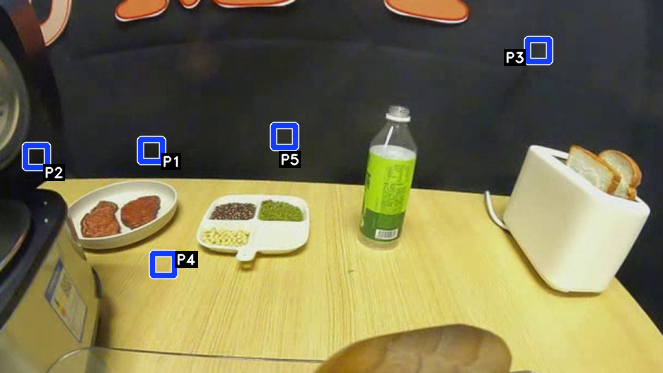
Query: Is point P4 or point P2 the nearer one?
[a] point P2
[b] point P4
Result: [b]
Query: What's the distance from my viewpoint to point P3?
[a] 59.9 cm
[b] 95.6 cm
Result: [a]
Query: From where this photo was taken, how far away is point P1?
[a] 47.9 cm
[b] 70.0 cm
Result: [b]
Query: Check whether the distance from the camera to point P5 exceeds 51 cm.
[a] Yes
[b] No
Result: [a]
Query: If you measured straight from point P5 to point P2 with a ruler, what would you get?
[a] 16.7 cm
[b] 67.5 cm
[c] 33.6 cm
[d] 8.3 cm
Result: [b]
